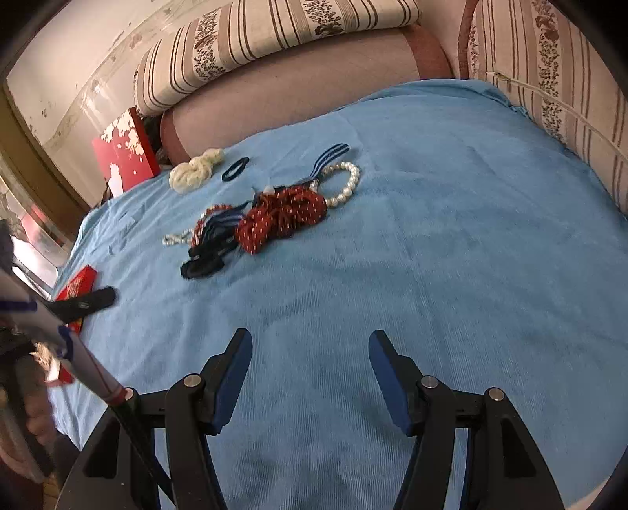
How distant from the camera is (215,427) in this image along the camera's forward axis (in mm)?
60

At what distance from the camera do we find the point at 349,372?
0.15m

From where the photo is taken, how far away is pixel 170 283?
0.871 feet

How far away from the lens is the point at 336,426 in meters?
0.13

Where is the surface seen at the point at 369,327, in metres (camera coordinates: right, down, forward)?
(0.041, 0.040, 0.161)

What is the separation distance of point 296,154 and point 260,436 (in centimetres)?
35.7

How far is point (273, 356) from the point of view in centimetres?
17.2

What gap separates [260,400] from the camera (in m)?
0.15

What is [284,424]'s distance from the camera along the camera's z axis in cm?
13.8

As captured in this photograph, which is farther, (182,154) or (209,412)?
(182,154)

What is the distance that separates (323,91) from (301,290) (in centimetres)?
47.6

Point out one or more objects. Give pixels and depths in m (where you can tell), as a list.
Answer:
- pearl bracelet [349, 186]
- red dotted scrunchie [282, 220]: 0.229 m

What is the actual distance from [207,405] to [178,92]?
65.0 cm

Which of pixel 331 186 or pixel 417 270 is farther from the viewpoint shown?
pixel 331 186

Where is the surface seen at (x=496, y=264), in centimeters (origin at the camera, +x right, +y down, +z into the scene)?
(14.4, -0.4, 14.5)

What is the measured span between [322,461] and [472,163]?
312 mm

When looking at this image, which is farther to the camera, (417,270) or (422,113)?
(422,113)

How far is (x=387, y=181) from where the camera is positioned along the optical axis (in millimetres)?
232
